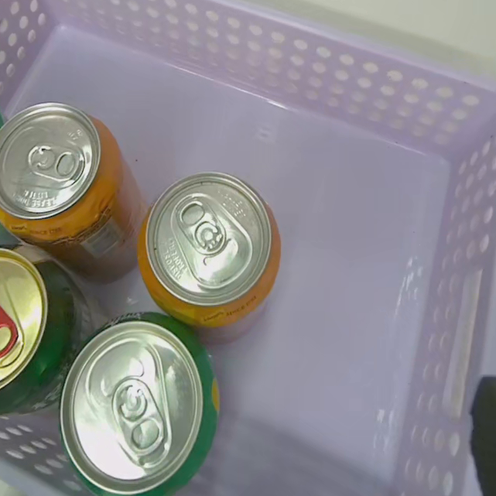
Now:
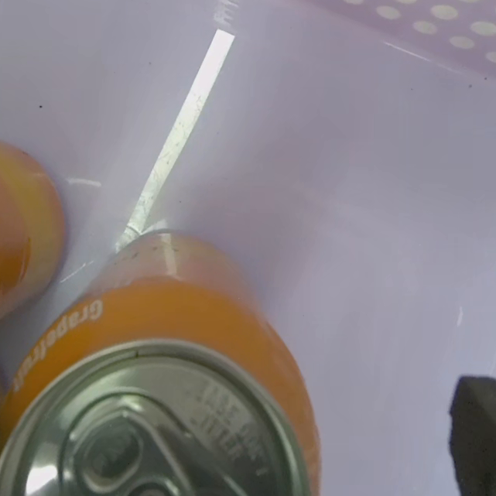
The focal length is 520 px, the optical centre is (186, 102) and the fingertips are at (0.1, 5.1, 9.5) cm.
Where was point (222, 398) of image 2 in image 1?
[238, 201]
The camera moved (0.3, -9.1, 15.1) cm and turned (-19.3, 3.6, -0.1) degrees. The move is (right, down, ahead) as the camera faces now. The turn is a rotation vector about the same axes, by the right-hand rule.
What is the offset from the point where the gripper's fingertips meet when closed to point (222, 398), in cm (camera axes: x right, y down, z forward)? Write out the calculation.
In image 1: (238, 201)
Lens distortion: small
Corrected for the turn = (238, 201) rotated by (19.3, -3.6, 0.1) degrees = (205, 24)
Parallax in y = 24 - 398 = -374 px
Pixels from centre = 24 - 102 = -78 px
Depth = (focal length × move down - pixels from centre × move ahead) / parallax = (520 × (-9.1) - (-78) × 15.1) / (-374) = (-4732 - (-1177.8)) / (-374) = -3554.2 / (-374) = 9.5 cm
Right of the camera ≈ 0.6 cm
Down from the camera ≈ 5.0 cm
Offset = (right, down, depth) - fingertips = (0.6, 5.0, 9.5) - (0.1, 5.1, 9.5) = (0.5, -0.1, 0.0) cm
Between the fingers? yes
